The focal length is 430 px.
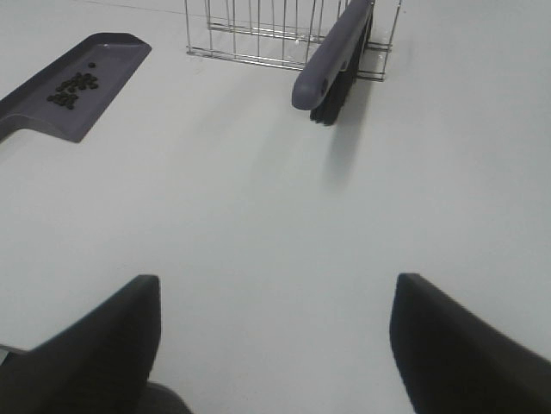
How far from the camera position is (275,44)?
2.225 feet

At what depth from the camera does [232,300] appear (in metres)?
0.391

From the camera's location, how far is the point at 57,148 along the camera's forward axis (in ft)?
1.691

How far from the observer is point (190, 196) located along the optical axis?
0.472 m

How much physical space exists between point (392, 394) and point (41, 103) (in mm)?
530

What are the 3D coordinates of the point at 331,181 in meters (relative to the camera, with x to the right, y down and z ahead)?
(0.064, -0.012, 0.490)

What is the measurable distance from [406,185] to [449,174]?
0.181ft

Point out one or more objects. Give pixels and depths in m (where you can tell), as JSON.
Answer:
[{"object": "wire rack", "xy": [259, 29]}, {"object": "brush", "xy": [332, 56], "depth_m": 0.437}]

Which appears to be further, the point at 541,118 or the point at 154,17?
the point at 154,17

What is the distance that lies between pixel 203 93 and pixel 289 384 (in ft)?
1.296

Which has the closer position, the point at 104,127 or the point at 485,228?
the point at 485,228

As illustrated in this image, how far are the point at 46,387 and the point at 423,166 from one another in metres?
0.493

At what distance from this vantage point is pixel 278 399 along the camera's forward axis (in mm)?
337

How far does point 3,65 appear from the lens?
0.624 m

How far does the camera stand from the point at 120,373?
0.092 m

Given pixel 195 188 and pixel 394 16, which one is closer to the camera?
pixel 195 188

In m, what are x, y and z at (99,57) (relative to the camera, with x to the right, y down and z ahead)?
(-0.259, -0.198, 0.639)

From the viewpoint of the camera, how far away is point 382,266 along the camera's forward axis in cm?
41.8
